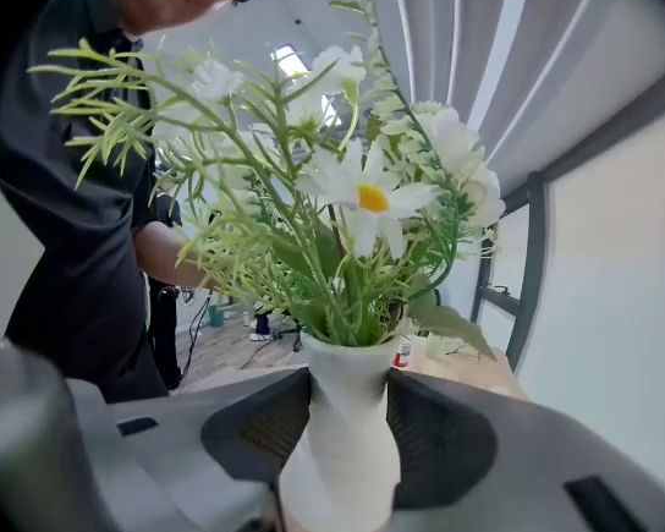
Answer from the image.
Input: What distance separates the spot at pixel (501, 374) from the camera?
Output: 461 millimeters
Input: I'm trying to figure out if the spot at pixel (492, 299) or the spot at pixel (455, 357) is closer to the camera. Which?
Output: the spot at pixel (455, 357)
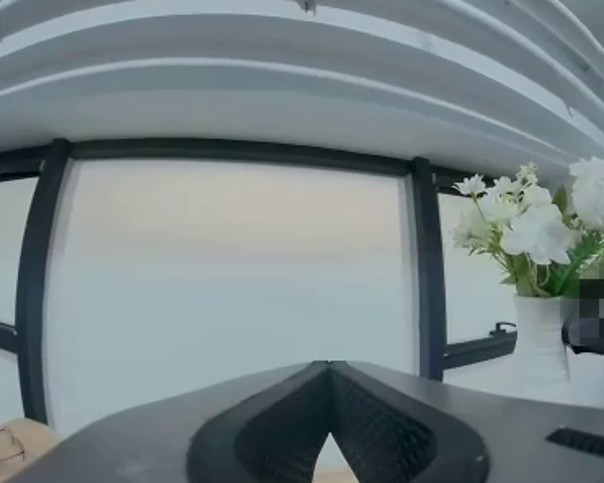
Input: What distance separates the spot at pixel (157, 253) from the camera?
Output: 863 millimeters
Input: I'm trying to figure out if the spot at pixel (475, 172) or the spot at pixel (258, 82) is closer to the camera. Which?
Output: the spot at pixel (258, 82)
